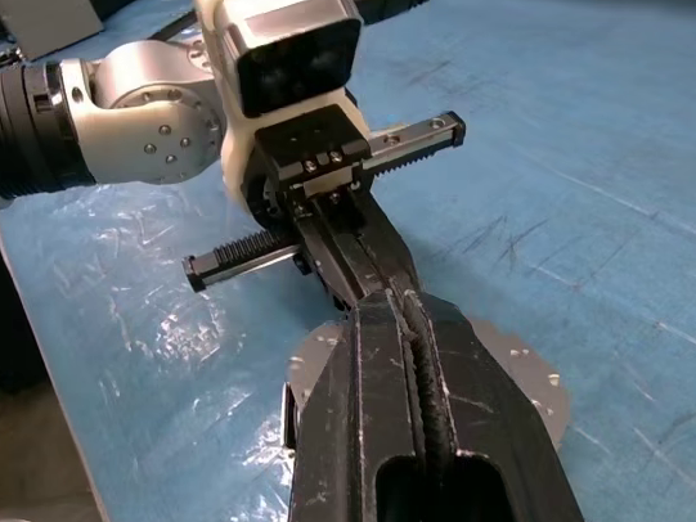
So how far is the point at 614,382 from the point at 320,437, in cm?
19.2 cm
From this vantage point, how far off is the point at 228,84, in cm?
17.0 cm
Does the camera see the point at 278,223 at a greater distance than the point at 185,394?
no
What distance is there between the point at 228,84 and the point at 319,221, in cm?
5.7 cm
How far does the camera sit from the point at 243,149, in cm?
19.7 cm
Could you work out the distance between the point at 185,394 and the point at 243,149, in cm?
13.1 cm
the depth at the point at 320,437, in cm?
6.4 cm
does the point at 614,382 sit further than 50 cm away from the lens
no
